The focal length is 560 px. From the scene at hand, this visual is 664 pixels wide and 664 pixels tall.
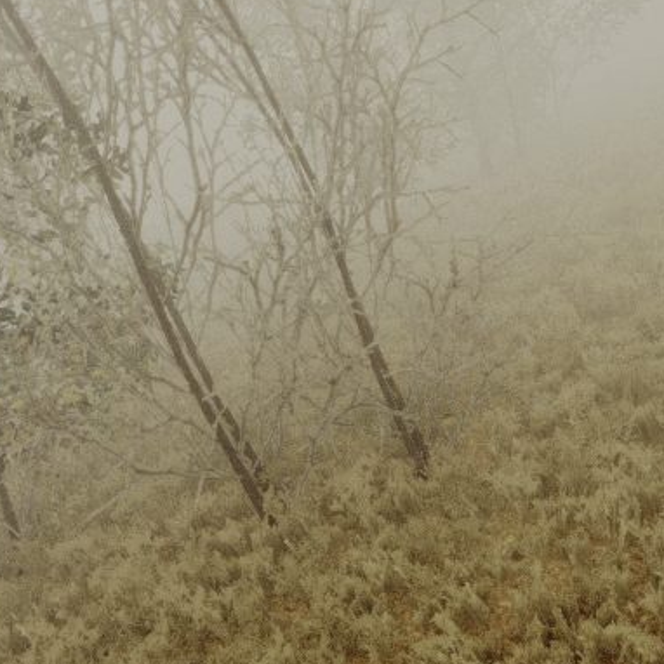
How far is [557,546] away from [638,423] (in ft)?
5.93

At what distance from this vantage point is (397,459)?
6.67 m

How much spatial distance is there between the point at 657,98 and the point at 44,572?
2331 cm

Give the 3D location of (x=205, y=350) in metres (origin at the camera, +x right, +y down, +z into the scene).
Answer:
(-3.40, 0.50, 14.36)

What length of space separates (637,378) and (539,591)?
9.41 ft

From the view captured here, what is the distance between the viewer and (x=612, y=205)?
39.1 ft

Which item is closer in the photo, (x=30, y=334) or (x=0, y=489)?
(x=30, y=334)

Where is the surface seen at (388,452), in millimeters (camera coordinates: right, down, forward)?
(667, 1558, 7275)

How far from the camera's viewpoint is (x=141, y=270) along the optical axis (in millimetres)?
5480

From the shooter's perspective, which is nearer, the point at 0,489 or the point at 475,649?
the point at 475,649

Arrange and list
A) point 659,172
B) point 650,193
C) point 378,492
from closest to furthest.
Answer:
point 378,492
point 650,193
point 659,172

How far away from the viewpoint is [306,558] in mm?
5556

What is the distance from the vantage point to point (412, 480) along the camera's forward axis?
625cm

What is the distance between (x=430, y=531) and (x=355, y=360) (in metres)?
1.86

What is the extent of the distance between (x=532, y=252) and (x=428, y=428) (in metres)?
6.40

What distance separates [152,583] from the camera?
558cm

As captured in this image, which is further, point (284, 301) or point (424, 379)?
point (424, 379)

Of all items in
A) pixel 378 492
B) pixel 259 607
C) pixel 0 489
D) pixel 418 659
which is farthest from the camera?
pixel 0 489

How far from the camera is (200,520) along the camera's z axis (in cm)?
713

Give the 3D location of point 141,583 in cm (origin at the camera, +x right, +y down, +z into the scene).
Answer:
(-222, 291, 613)

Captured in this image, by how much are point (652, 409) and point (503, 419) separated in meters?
1.40

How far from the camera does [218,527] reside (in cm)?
704

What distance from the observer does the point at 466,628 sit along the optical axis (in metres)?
4.79
